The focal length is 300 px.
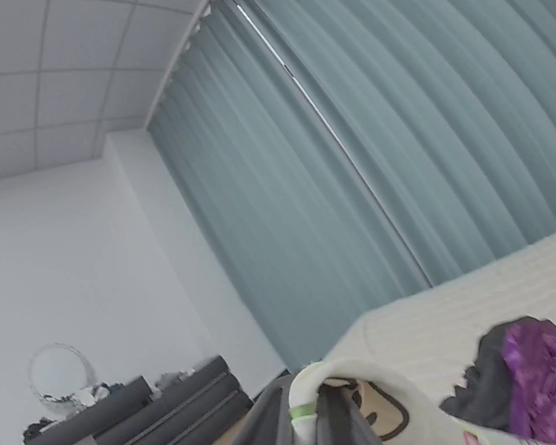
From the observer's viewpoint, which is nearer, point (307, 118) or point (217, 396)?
point (307, 118)

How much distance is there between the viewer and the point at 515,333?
0.415 meters

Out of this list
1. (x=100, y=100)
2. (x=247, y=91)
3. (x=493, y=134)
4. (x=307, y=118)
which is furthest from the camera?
(x=100, y=100)

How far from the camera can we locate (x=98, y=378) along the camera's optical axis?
204.7 cm

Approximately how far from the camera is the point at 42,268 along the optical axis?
7.216 ft

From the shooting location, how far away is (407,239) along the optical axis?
1.567 meters

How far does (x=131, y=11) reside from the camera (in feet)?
5.792

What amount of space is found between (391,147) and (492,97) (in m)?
0.563

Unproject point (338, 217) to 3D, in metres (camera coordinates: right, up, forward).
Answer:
(0.373, 0.032, 1.822)

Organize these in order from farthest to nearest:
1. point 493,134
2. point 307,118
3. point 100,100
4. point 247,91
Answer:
point 100,100 → point 247,91 → point 307,118 → point 493,134

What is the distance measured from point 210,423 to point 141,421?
54.7 centimetres

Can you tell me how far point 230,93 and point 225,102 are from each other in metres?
0.085

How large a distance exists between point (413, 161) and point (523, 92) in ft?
2.087

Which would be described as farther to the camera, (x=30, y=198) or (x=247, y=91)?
(x=30, y=198)

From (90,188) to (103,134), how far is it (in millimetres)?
568

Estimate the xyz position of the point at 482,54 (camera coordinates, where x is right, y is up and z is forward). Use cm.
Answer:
(92.8, 77.6, 107.4)

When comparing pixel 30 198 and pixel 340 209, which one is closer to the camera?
pixel 340 209

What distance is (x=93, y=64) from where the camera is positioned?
1.977m

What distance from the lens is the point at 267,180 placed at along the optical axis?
2.125m

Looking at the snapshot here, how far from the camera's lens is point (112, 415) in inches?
67.16

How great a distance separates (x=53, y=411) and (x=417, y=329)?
8.336 feet

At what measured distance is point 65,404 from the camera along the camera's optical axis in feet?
5.792

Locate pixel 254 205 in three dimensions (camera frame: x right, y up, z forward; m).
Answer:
(-0.179, 0.132, 2.274)
